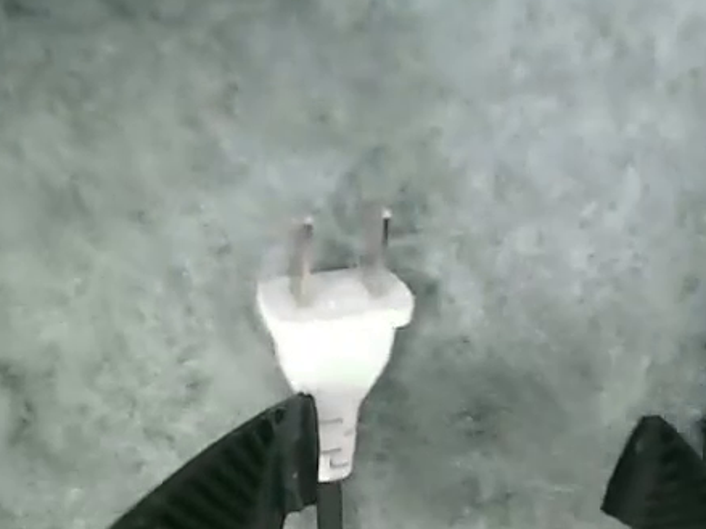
Distance of the spot at pixel column 340, row 454 from camera < 300 mm? Reply YES or NO. YES
What is the true 3D distance from the spot at pixel column 436, row 454 to the spot at pixel column 483, row 259? roughly 42 mm
how far the spot at pixel column 340, row 454 from the spot at pixel column 364, row 50 roughly 72 mm
depth of the spot at pixel column 570, row 84 roughly 121 mm
What's the camera's distance to the spot at pixel column 698, row 214? roughly 129 mm
If I'm looking through this camera, how far away is the spot at pixel column 262, row 285? roughly 125 mm
Which of the spot at pixel column 364, row 50 and the spot at pixel column 436, row 454 is at the greater distance from the camera? the spot at pixel column 436, row 454
Does the spot at pixel column 483, row 259 fall at a range of less than 60 mm from the camera? Reply YES or NO. NO
